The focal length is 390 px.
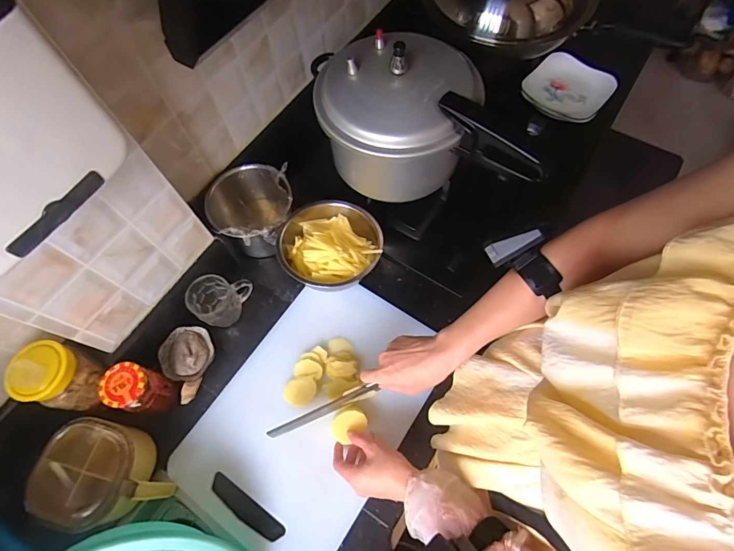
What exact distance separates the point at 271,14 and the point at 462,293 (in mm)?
586

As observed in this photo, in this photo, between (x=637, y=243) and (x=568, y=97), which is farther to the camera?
(x=568, y=97)

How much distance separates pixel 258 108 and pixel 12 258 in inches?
20.37

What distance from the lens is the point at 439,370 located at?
0.509 metres

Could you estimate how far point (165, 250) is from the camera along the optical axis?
60.8 cm

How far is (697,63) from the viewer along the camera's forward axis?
6.721ft

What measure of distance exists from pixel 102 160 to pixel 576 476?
479 mm

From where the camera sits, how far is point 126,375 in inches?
23.09

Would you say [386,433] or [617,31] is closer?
[386,433]

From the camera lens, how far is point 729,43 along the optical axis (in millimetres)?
1966

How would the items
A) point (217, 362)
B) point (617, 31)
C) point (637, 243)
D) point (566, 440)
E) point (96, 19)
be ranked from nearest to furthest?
1. point (566, 440)
2. point (637, 243)
3. point (96, 19)
4. point (217, 362)
5. point (617, 31)

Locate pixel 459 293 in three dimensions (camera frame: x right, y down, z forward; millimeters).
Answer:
(173, 34, 730)

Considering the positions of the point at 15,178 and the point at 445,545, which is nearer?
the point at 15,178

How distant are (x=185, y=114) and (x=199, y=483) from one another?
582 mm

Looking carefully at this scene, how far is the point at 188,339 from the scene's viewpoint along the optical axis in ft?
2.259

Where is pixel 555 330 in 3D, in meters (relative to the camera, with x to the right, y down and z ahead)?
(0.175, 0.051, 0.362)

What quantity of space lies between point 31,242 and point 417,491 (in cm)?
48.7

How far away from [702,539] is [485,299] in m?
0.313

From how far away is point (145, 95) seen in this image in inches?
22.44

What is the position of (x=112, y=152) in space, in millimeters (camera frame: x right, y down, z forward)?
(-242, -117, 376)

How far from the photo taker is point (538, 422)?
12.56 inches

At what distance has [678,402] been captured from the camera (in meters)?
0.237

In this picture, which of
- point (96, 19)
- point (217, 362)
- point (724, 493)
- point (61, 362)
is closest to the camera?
point (724, 493)
